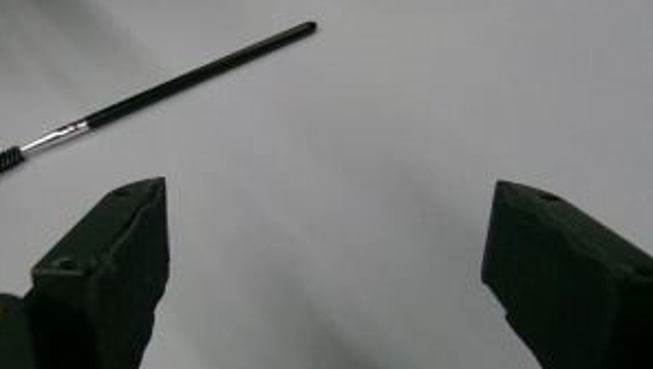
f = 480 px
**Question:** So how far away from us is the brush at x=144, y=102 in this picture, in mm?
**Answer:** 207

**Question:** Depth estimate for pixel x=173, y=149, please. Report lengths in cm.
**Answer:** 19.6

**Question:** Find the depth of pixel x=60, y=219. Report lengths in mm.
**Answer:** 180

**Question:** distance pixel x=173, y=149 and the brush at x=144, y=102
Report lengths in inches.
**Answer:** 1.2

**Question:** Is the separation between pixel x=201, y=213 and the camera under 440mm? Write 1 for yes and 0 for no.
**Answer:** 1

